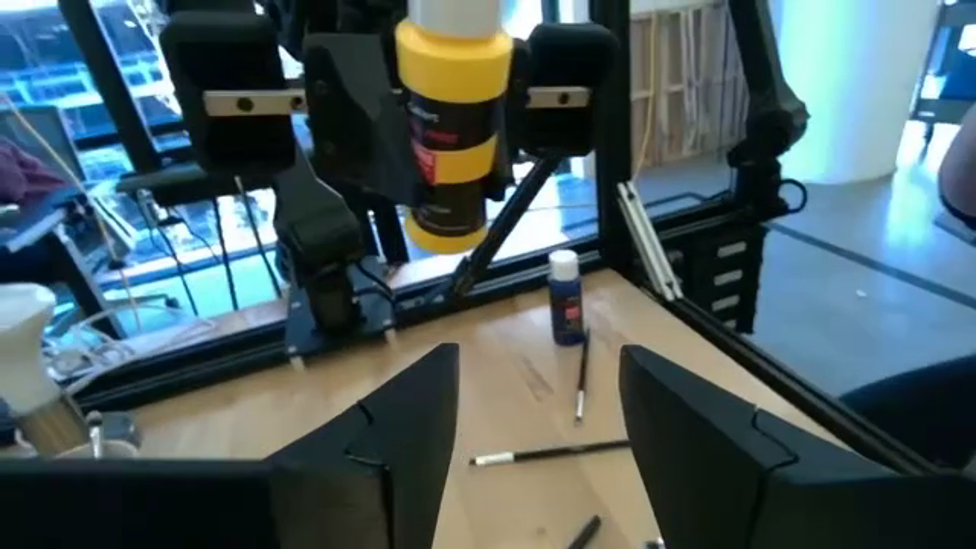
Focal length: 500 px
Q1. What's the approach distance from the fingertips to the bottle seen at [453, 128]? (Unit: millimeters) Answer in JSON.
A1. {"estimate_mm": 52}

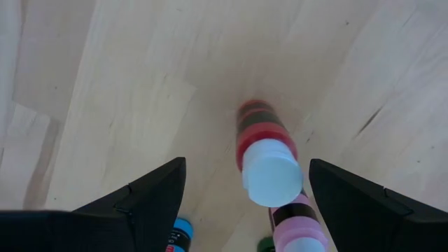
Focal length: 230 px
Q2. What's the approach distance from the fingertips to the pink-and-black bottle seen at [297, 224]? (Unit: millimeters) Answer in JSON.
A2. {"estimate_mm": 19}

